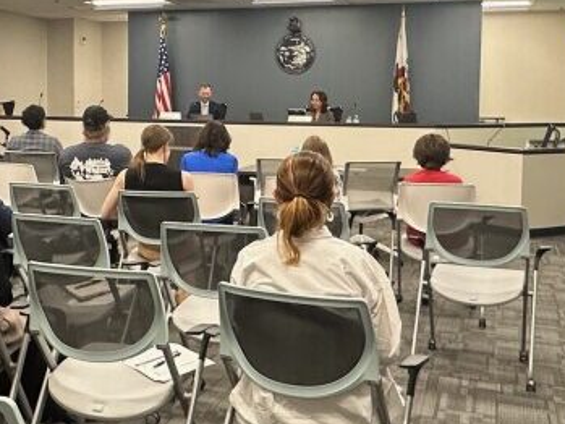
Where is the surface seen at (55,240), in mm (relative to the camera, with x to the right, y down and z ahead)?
(-995, 124, 3975)

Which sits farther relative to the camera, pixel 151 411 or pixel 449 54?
pixel 449 54

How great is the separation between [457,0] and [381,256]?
301 inches

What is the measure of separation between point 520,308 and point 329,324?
3.96 m

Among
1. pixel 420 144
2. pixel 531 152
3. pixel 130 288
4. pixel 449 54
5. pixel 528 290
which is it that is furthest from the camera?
pixel 449 54

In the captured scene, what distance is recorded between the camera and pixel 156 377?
2.99m

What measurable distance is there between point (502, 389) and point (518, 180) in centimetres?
499

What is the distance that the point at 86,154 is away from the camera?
6723 mm

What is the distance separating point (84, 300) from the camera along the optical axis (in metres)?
2.83

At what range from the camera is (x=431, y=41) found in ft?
46.2

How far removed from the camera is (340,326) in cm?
247

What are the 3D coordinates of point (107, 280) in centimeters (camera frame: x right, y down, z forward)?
(-53, 21, 277)

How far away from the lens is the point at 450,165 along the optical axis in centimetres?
997

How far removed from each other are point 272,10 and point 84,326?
12.2 meters

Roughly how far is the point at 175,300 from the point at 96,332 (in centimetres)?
152

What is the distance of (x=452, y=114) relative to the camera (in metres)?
14.2

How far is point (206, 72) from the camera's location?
15.0 meters

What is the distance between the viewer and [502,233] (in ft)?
15.1

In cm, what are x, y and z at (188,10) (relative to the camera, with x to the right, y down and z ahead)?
(-152, -322, 1481)

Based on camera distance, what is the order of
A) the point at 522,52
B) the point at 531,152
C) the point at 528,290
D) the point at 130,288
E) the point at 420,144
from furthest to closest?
the point at 522,52 → the point at 531,152 → the point at 420,144 → the point at 528,290 → the point at 130,288

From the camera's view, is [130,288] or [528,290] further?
[528,290]

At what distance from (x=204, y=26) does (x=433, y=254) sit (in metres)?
10.5

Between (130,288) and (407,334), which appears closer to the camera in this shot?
(130,288)
